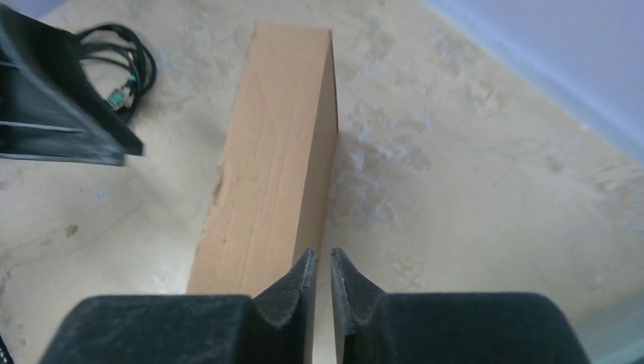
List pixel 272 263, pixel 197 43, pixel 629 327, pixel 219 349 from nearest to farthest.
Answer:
pixel 219 349, pixel 272 263, pixel 629 327, pixel 197 43

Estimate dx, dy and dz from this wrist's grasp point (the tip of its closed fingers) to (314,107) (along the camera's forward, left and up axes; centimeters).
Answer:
(8.1, 0.8, 8.1)

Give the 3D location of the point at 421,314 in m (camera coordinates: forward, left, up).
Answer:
(0.034, -0.010, -0.013)

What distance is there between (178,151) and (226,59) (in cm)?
15.3

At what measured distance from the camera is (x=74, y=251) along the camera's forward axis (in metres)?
0.411

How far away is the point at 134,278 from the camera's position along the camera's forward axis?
1.297ft

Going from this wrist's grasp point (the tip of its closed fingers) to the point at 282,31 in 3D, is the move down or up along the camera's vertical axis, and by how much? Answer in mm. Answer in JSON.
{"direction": "up", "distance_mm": 144}

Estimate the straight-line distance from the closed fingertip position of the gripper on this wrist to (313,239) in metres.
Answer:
0.153

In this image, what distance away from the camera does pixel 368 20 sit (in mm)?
481

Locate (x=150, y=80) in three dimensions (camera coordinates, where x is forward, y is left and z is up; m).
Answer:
(0.469, 0.254, 0.153)

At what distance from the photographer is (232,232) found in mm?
205

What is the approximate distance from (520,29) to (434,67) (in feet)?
0.395

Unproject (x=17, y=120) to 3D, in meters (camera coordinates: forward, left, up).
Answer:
(0.225, 0.214, 0.045)

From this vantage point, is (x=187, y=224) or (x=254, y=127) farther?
(x=187, y=224)

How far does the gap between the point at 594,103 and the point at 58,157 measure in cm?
56.9

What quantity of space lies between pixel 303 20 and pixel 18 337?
0.548m

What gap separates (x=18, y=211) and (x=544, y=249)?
2.168ft

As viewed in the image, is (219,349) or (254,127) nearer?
(219,349)

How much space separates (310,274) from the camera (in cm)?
10.6

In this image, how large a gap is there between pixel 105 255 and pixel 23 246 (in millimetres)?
116

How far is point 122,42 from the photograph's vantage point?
1.631ft

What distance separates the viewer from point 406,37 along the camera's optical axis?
1.532 ft

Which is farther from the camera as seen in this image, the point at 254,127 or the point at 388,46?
the point at 388,46

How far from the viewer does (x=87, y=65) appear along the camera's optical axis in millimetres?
493

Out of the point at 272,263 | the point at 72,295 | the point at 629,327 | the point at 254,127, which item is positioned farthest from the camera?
the point at 72,295

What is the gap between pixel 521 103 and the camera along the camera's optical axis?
0.424m

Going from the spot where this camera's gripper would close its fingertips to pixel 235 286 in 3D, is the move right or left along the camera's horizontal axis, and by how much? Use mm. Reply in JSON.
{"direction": "left", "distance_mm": 53}
